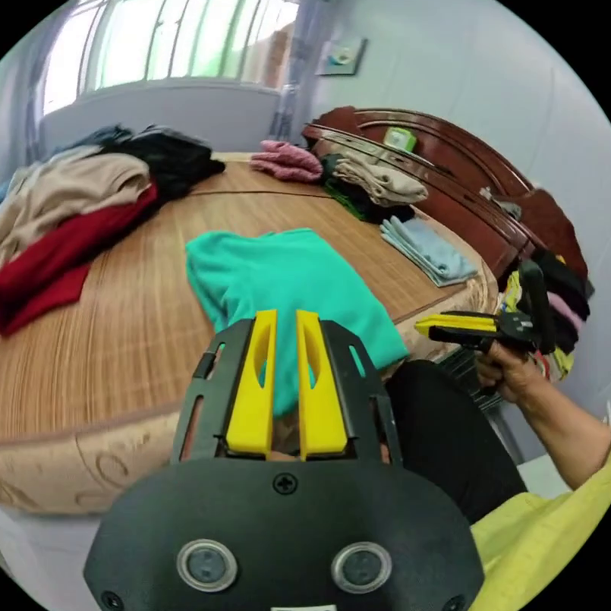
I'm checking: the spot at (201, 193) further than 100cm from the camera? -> No.
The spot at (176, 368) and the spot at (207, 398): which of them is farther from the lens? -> The spot at (176, 368).
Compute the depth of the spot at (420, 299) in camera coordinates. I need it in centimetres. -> 53.6cm.
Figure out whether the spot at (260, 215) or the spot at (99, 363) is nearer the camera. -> The spot at (99, 363).
